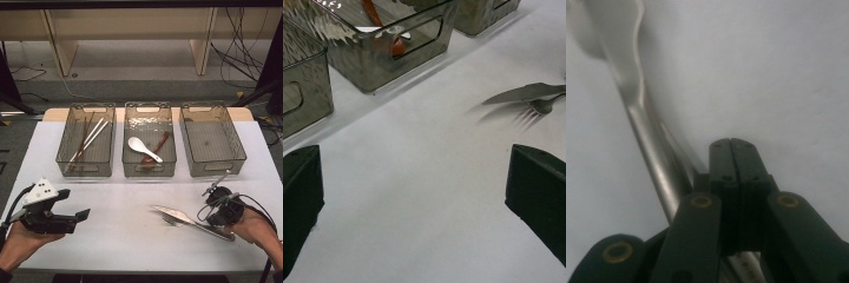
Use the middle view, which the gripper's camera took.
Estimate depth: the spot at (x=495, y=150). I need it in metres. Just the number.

0.272

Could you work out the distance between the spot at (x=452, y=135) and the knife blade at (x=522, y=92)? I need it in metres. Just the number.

0.121

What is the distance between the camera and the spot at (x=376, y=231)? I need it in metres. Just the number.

0.202

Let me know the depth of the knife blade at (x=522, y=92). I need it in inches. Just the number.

13.1

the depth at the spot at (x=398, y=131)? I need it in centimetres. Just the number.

26.7

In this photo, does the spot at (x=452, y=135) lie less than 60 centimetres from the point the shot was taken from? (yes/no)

Yes

